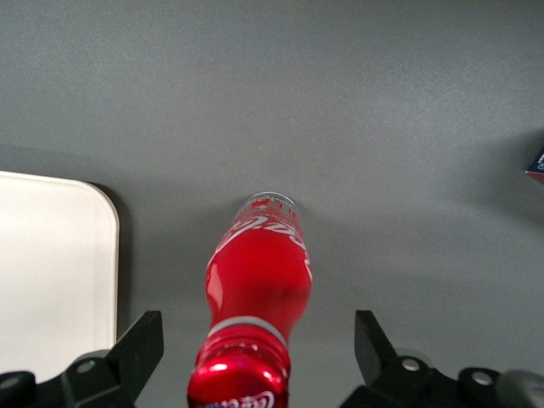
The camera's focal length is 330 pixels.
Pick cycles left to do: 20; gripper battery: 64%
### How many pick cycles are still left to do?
20 pick cycles

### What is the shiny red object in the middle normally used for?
Holding a drink

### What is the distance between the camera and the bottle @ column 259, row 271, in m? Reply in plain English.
0.131 m from the camera.

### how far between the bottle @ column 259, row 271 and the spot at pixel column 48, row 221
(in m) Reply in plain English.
Just about 0.227 m.

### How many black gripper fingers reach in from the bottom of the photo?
There are two black gripper fingers.

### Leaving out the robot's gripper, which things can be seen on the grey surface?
There is a red bottle, a white tray-like object with a rounded corner, and part of a small dark blue and red item at the right edge.

